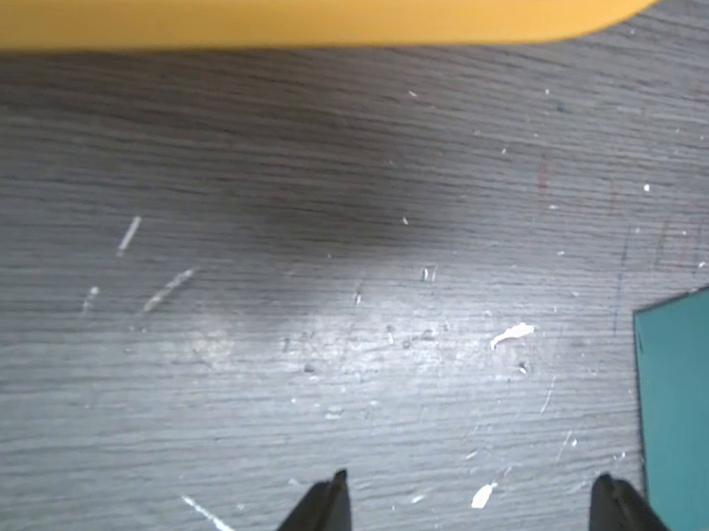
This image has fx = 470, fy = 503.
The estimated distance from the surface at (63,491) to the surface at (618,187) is 18 centimetres.
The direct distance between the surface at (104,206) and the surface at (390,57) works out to 8 centimetres.
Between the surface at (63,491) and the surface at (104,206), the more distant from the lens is the surface at (63,491).
